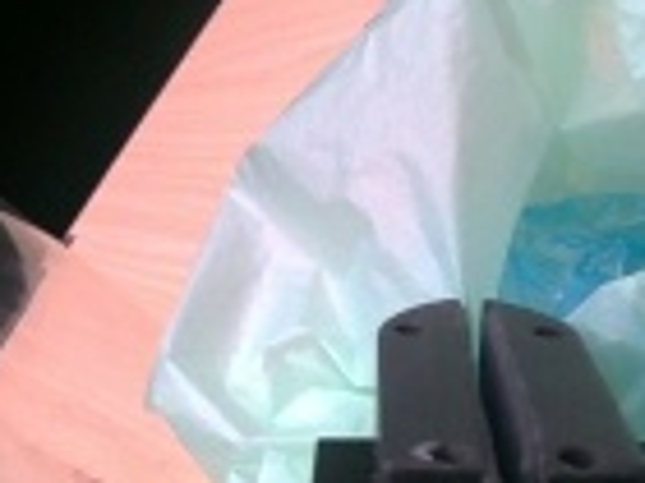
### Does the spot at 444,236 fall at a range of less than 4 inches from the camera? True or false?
False

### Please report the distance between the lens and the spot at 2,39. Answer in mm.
The camera is 1141 millimeters from the spot at 2,39.

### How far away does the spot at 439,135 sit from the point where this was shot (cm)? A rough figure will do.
15 centimeters or so.

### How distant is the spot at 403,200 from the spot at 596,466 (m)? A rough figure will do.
Roughly 0.08 meters in a straight line.

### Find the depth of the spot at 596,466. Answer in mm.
Estimated at 76 millimeters.

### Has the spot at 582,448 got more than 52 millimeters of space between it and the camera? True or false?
True

